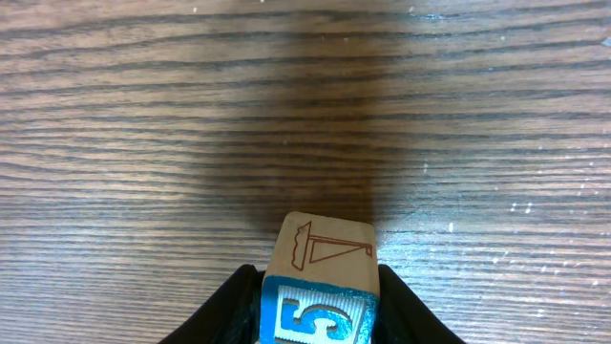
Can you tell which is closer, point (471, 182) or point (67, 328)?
point (471, 182)

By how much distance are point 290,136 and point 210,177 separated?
0.104 feet

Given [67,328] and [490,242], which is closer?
[490,242]

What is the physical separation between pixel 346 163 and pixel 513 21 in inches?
2.16

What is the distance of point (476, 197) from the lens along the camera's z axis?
0.306ft

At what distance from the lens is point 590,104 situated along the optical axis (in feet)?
0.259

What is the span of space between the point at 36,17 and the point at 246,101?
66 millimetres

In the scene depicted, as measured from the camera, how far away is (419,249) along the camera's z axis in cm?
10.4

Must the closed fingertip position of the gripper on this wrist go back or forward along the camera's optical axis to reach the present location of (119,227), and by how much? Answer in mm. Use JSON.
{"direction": "forward", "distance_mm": 24}

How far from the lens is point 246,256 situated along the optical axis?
0.116 meters

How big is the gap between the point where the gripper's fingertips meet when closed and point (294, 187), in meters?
0.029

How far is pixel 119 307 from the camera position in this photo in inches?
5.44

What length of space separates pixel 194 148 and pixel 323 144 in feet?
0.138

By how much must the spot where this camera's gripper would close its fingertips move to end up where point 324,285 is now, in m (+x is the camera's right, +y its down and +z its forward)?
(0.005, -0.005, -0.017)

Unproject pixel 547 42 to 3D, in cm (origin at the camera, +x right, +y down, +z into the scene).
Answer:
(5.9, -3.2, 7.5)

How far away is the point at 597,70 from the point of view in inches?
2.98

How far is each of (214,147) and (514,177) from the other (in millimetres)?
91

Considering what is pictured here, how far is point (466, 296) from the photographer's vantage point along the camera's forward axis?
0.109 metres

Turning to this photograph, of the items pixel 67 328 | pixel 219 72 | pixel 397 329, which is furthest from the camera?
pixel 67 328

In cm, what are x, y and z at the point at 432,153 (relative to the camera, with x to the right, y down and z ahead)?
(3.7, -0.6, 9.0)

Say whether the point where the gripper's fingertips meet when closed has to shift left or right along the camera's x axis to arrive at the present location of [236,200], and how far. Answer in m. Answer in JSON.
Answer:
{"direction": "left", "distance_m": 0.023}

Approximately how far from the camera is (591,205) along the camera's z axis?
89 millimetres

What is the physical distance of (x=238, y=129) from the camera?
9.6cm

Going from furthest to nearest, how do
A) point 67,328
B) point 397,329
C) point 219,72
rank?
1. point 67,328
2. point 219,72
3. point 397,329

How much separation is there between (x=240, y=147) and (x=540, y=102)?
85 mm

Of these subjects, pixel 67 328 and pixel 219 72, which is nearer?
pixel 219 72

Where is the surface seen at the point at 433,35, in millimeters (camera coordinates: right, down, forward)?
(32, -34, 78)
